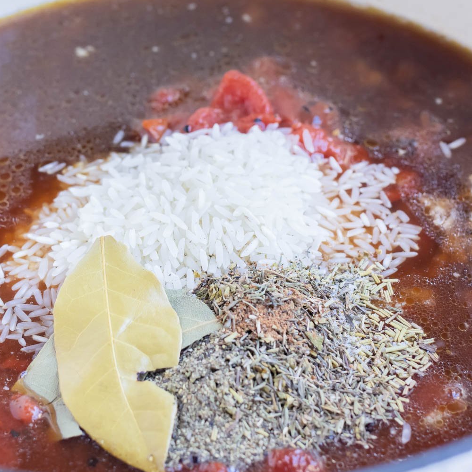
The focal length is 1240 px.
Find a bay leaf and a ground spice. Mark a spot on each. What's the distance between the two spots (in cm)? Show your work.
Bay leaf: at (115, 354), depth ~ 32.4 cm
Ground spice: at (294, 364), depth ~ 32.7 cm
Difference across the image ~ 4.7 cm
Depth difference = 32.7 - 32.4 = 0.3 cm
Distance = sqrt(difference across the image**2 + depth difference**2) = sqrt(4.7**2 + 0.3**2) = 4.7 cm
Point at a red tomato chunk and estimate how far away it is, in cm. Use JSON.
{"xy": [236, 104], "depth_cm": 41.5}
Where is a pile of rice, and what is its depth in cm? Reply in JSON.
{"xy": [196, 219], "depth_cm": 36.6}
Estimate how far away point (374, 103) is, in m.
0.421
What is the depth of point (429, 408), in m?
0.335
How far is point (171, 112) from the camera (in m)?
0.420
